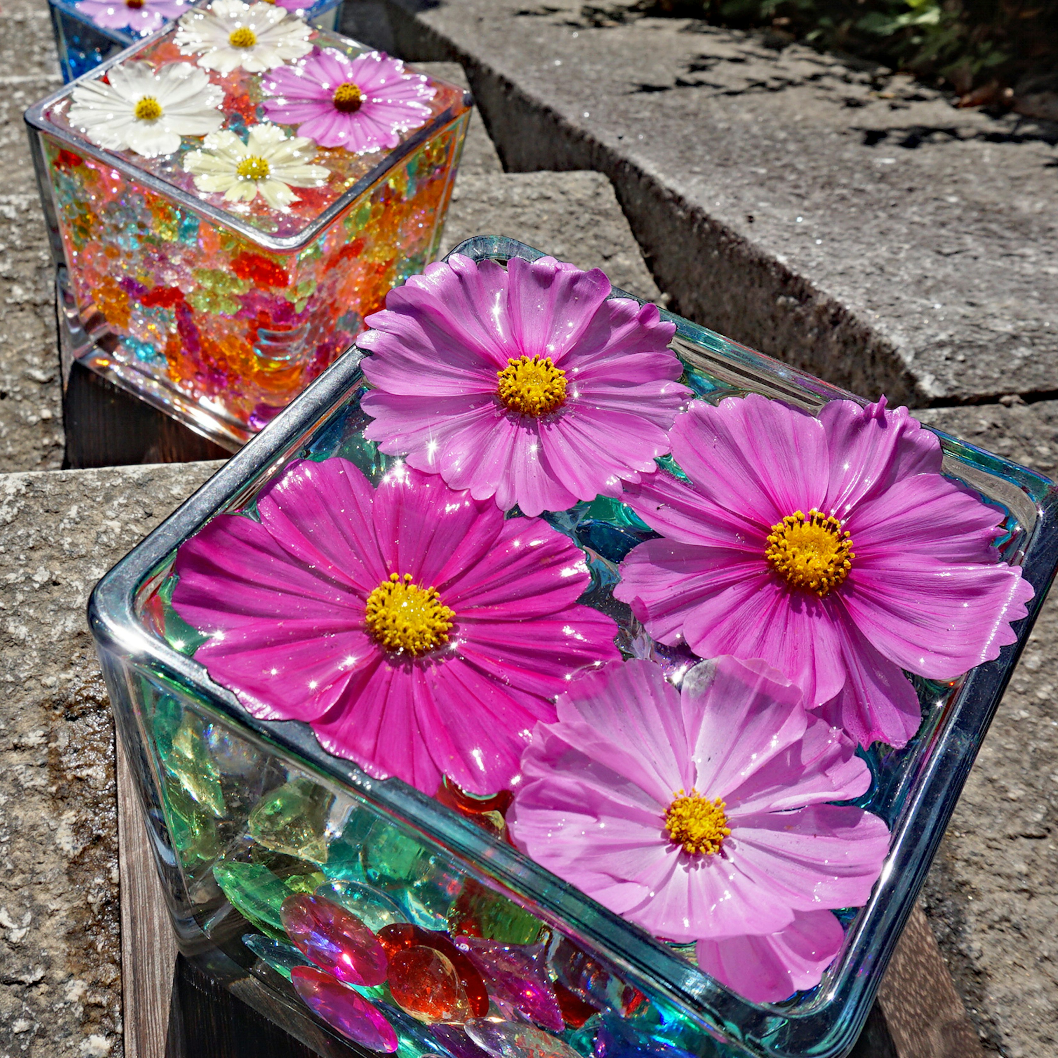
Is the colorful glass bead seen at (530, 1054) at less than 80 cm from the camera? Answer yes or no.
Yes.
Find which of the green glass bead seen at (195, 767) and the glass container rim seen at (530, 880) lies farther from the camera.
The green glass bead.
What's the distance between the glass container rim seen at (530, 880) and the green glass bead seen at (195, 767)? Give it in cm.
Approx. 8 cm.
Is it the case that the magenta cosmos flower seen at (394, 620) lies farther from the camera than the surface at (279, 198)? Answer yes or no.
No.
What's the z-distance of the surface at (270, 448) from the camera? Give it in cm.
Approx. 35 cm.
